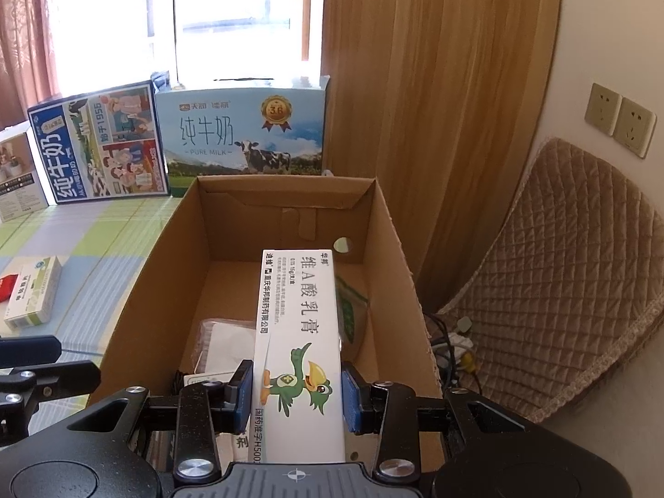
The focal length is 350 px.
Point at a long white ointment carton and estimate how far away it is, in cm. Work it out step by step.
Position in the image: (297, 336)
Edges: (254, 357), (340, 355)
Size in the image = sqrt((340 - 254)**2 + (357 - 355)**2) = 86 px
Physical size ~ 3.4 cm
Distance from the camera = focal length * physical size / size in the image = 350 * 3.4 / 86 = 13.8 cm
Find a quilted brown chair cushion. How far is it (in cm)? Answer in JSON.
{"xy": [572, 263], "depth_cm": 45.4}
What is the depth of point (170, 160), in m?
0.539
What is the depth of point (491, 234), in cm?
78.7
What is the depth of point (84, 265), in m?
0.457
